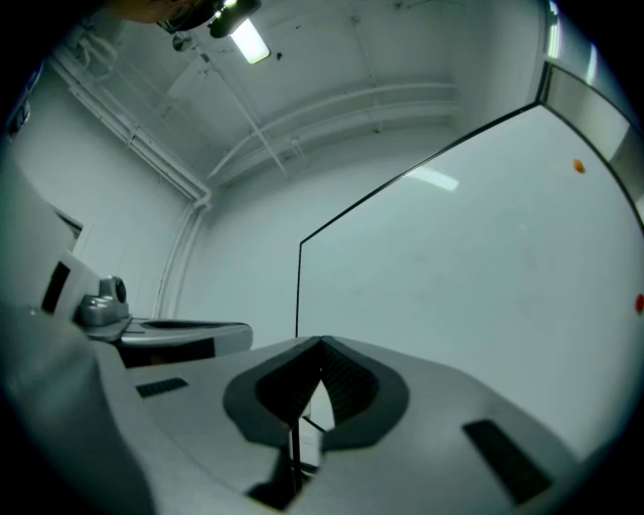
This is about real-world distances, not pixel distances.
distance from the spot at pixel column 278, row 240 to the spot at pixel column 410, row 245 is roughly 1207 mm
The estimated depth of the spot at pixel column 278, row 240 from the camera is 1377 mm.
The camera's distance to the spot at pixel column 410, row 245 comes out to 367 mm.
From where the picture was taken, the spot at pixel column 189, row 290 is about 1594 mm away.
